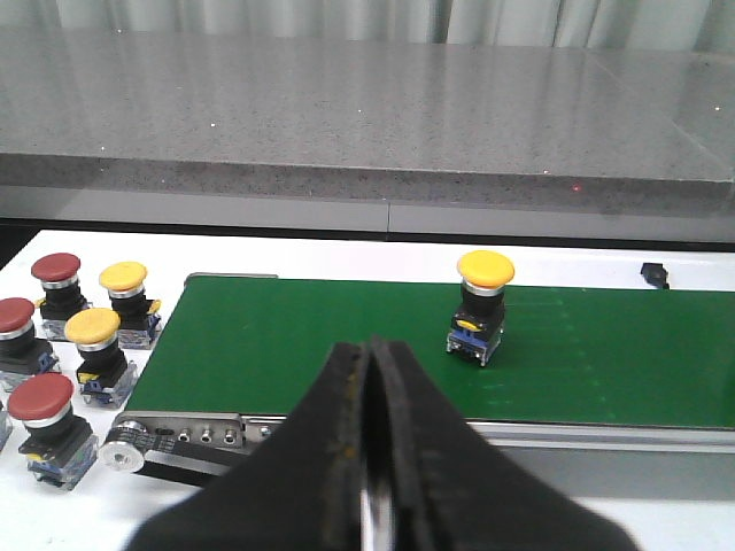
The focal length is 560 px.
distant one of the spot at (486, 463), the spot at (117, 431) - the spot at (117, 431)
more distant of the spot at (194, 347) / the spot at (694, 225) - the spot at (694, 225)
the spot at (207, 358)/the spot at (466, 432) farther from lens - the spot at (207, 358)
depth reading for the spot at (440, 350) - 41.4cm
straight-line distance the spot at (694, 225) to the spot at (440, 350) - 40.9cm
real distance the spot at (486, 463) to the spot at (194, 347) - 37.0cm
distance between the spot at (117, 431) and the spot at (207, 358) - 7.6cm
